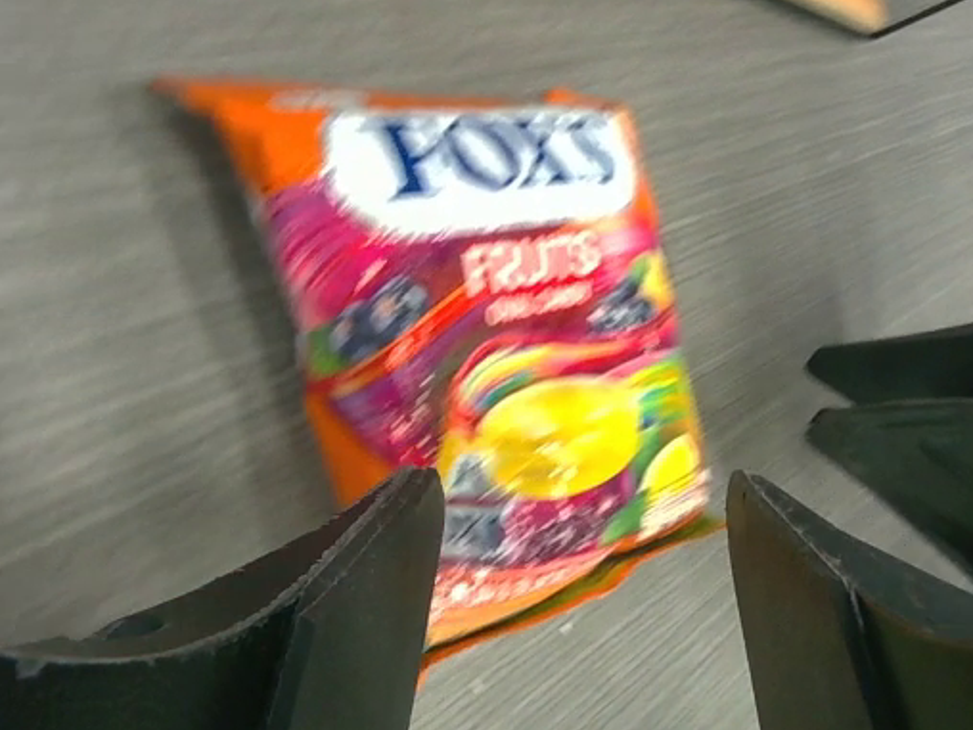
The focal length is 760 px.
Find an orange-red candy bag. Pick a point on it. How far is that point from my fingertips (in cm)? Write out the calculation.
Where the fingertips would meet: at (582, 489), depth ≈ 14.9 cm
Orange-red candy bag: at (464, 248), depth ≈ 17.5 cm
Forward = object depth - fingertip depth = 17.5 - 14.9 = 2.6 cm
Right of the fingertips ≈ -2.8 cm
Down from the fingertips ≈ -5.3 cm
Total distance = √(forward² + right² + down²) = √(2.6² + (-2.8)² + (-5.3)²) = 6.5 cm
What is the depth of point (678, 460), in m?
0.23
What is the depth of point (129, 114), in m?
0.17
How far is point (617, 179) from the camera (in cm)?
21.5
